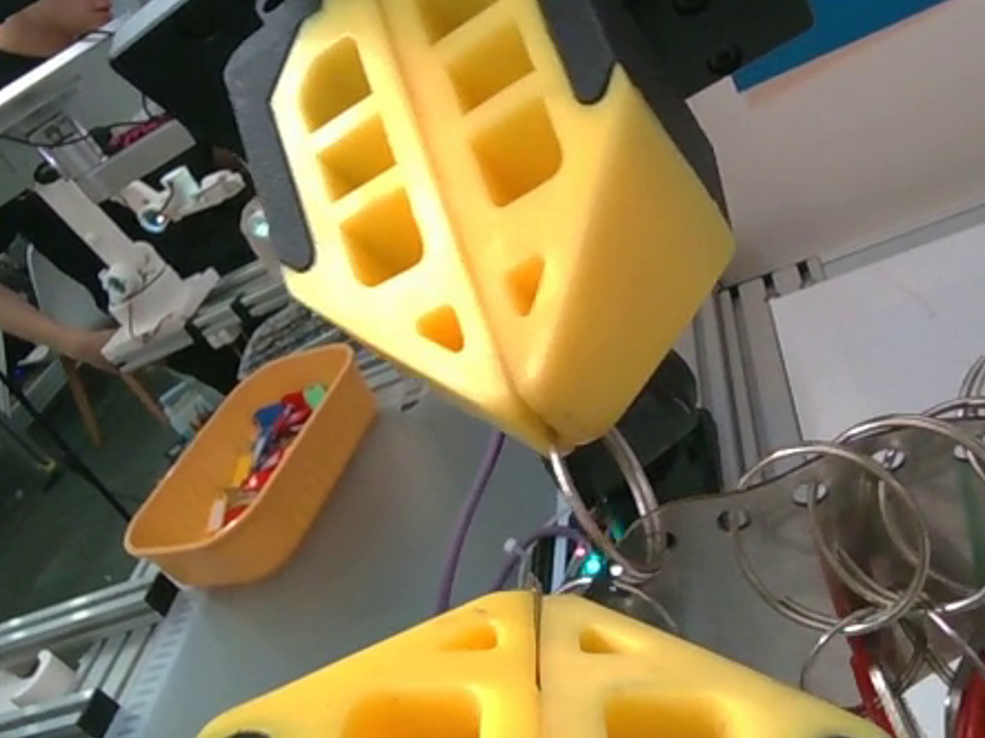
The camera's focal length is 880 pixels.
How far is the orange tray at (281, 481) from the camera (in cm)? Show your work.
Physical span ≈ 23.6 cm
Opposite edges: (178, 580), (352, 356)
Apparent span = √((352 - 178)² + (580 - 356)²) = 284 px
Depth = focal length · physical span / apparent span = 880 · 23.6 / 284 = 73.1 cm
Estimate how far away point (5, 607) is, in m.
2.750
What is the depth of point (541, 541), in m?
0.590
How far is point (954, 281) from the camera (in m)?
0.592
